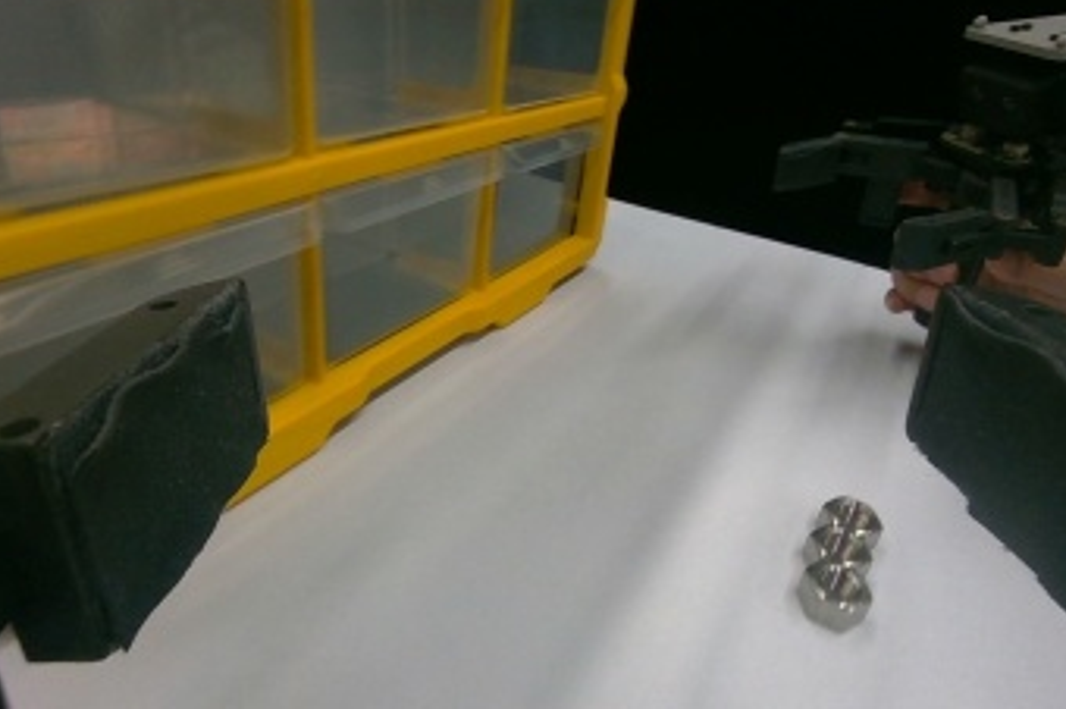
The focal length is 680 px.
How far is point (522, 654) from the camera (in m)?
0.217
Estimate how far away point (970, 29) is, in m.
0.339
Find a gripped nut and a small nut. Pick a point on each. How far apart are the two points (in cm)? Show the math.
Gripped nut: at (835, 544), depth ≈ 26.5 cm
Small nut: at (832, 588), depth ≈ 24.4 cm
Gap in the image plane ≈ 1.4 cm
Depth gap = 26.5 − 24.4 = 2.1 cm
Distance = √(gap in the image plane² + depth gap²) = √(1.4² + 2.1²) = 2.5 cm
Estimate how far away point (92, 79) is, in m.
0.177
